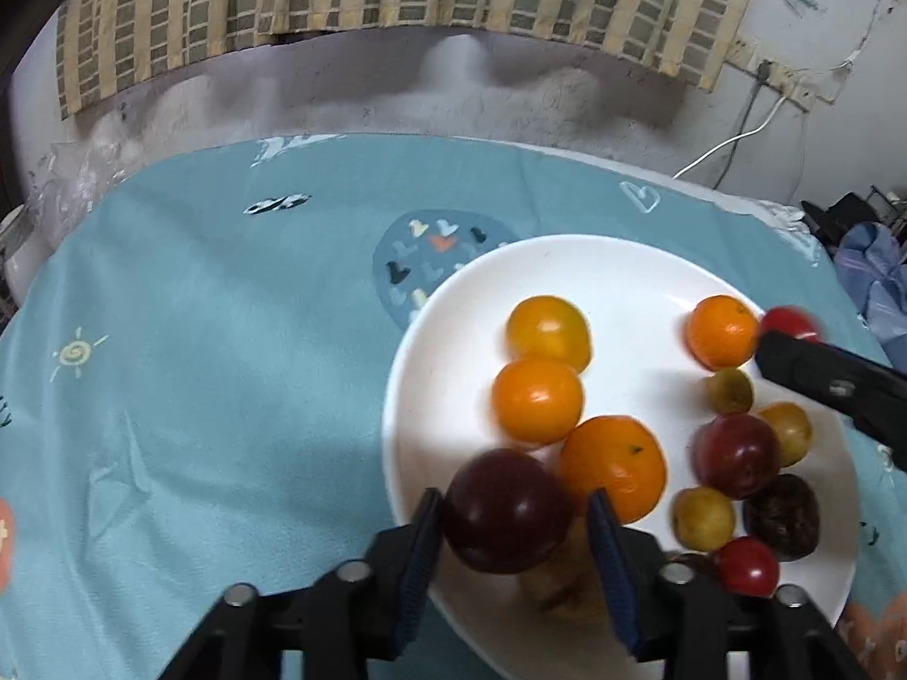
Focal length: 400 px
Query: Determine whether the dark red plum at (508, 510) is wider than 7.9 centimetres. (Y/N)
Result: N.
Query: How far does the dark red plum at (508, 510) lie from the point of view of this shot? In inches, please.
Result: 4.0
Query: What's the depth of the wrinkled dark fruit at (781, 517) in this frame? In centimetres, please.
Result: 15.0
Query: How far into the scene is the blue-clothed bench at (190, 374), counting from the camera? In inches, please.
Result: 6.0
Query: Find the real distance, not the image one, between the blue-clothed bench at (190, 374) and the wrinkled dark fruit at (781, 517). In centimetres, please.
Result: 29.6
